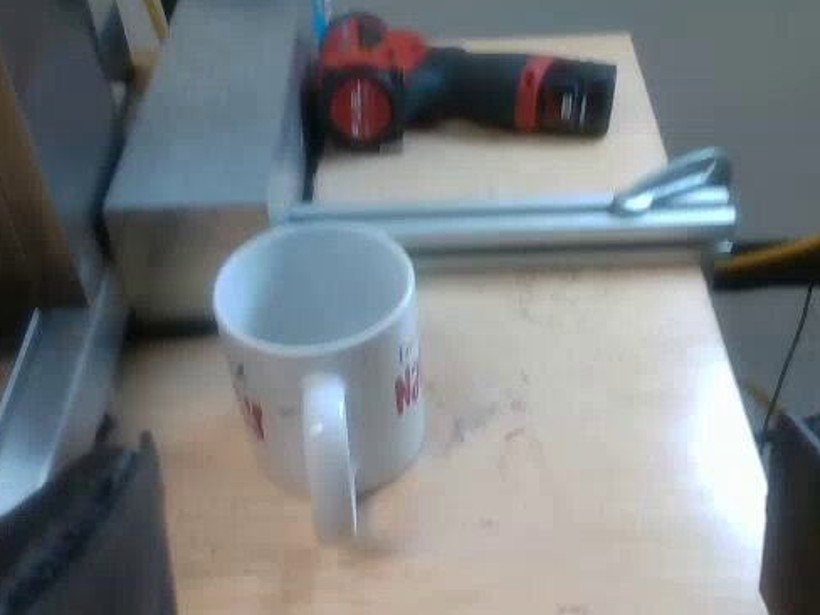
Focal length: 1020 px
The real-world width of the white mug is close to 7.5 cm.
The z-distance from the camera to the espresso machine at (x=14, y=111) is 40.6 cm.
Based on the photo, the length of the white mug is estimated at 13.6 cm.
